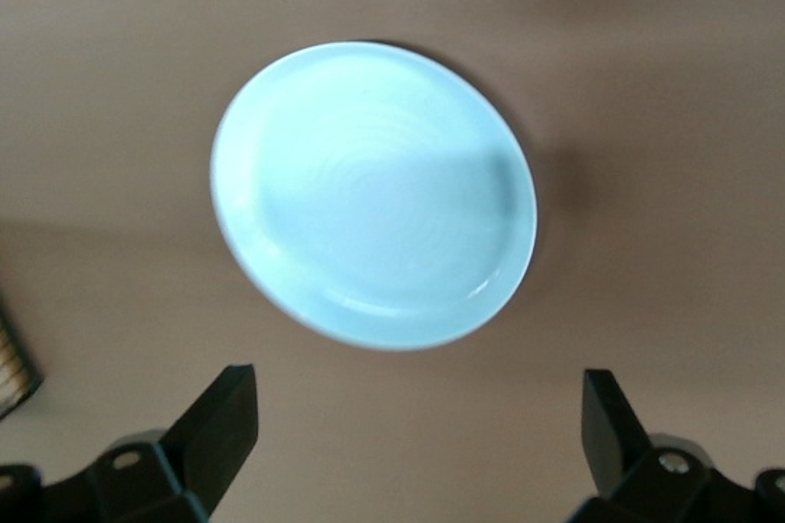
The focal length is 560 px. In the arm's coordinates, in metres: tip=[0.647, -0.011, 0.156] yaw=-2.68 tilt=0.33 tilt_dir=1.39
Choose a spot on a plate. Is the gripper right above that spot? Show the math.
Plate: at (376, 194)
Going straight down, the gripper lands at: (494, 186)
Offset right in the image ≈ -0.070 m
Offset up in the image ≈ -0.010 m
Image right, in the arm's axes = (cos(yaw), sin(yaw)) = (cos(-2.68), sin(-2.68)) = (-0.895, -0.445)
Image up, in the arm's axes = (-sin(yaw), cos(yaw)) = (0.445, -0.895)
Move = offset right × image right + offset up × image up = -0.070 × (-0.895, -0.445) + (-0.010) × (0.445, -0.895) = (0.058, 0.040) m
New position = tip + move = (0.647, -0.011) + (0.058, 0.040) = (0.705, 0.029) m
Distance to move = √(0.058² + 0.040²) = 0.070 m
Lined up (within 0.02 m)? 0.070 ≥ 0.02, so no
